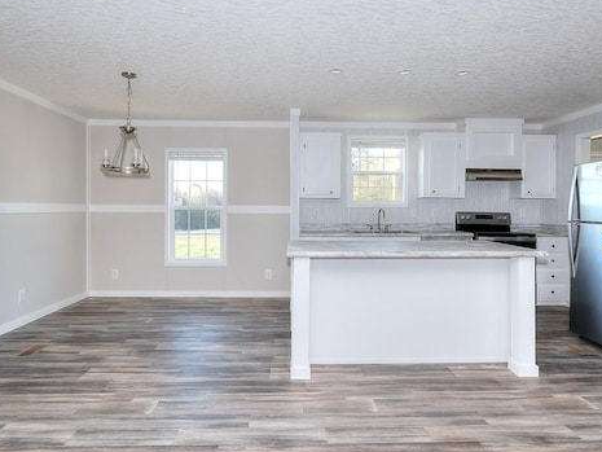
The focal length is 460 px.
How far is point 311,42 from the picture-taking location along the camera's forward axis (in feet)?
10.5

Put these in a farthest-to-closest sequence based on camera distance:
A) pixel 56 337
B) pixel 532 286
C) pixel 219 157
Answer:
1. pixel 219 157
2. pixel 56 337
3. pixel 532 286

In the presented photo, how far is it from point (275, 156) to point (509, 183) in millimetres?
3254

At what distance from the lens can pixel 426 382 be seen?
3.26m

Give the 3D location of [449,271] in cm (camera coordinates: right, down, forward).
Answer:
(116, 35, 363)

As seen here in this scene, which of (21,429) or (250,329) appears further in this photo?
(250,329)

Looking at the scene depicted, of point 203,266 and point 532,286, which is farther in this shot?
point 203,266

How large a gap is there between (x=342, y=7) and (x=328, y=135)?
133 inches

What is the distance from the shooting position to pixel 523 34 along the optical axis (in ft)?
10.1

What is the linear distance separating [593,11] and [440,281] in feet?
6.66

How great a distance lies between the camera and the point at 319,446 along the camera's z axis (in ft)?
7.85

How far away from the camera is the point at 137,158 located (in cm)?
367

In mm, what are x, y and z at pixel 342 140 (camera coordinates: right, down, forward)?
(565, -1171, 6324)

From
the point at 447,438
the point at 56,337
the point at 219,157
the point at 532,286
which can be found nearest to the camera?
the point at 447,438

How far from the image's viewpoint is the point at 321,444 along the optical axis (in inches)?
94.7

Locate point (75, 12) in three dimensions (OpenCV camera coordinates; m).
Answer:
(-1.34, -1.27, 2.72)

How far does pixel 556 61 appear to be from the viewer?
3.66 m

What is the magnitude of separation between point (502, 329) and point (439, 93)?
2400 mm

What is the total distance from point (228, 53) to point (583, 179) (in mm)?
3318

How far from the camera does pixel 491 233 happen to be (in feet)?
19.3

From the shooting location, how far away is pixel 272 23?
9.48 ft

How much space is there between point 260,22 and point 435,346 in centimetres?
269

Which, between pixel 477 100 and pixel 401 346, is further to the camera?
pixel 477 100
